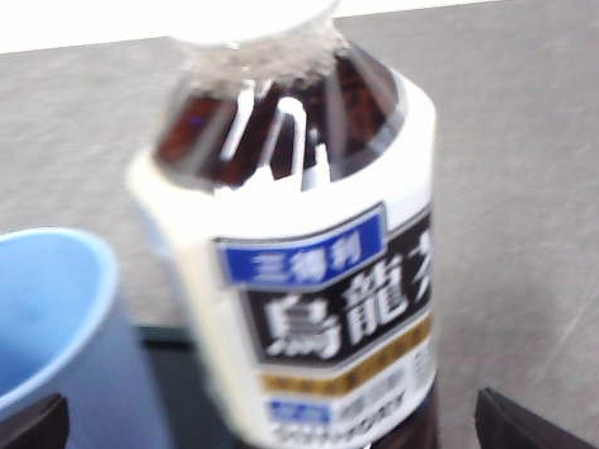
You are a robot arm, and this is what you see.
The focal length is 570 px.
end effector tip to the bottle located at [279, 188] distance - 5 centimetres
